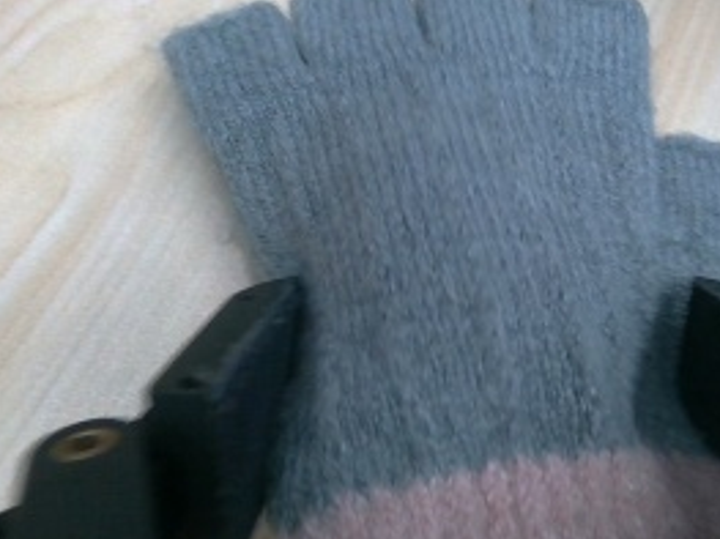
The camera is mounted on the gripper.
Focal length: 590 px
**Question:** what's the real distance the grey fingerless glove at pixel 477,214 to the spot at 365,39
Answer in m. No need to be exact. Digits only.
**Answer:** 0.04

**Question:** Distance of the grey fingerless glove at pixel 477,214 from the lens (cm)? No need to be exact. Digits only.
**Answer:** 9

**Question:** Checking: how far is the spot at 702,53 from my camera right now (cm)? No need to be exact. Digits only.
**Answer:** 13

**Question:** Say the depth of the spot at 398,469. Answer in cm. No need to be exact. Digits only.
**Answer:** 8

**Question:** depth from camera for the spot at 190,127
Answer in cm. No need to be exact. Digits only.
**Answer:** 13

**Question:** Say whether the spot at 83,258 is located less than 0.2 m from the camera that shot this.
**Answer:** Yes

